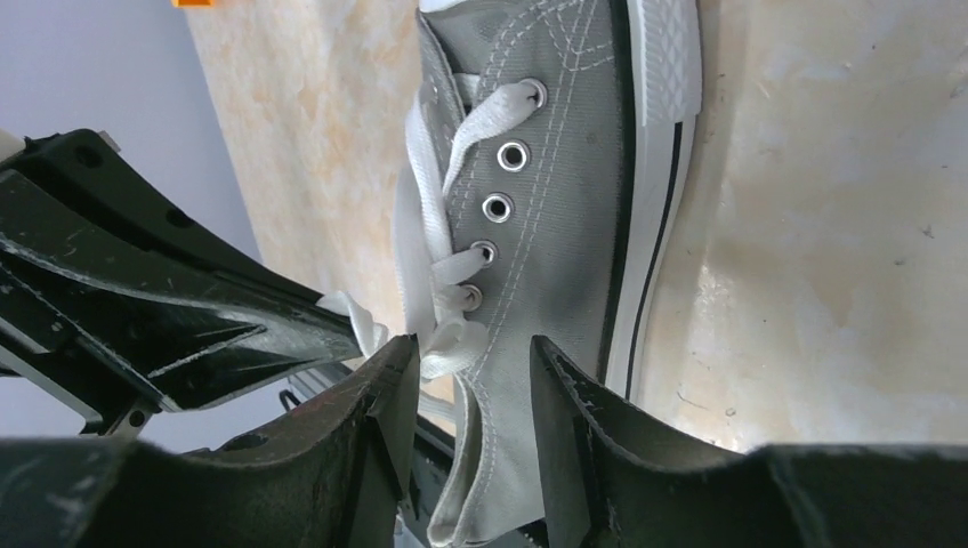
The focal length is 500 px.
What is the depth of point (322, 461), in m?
0.063
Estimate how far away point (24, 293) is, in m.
0.154
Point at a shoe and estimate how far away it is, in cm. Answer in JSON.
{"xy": [556, 109], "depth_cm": 13.0}
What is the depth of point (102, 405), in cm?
18.0
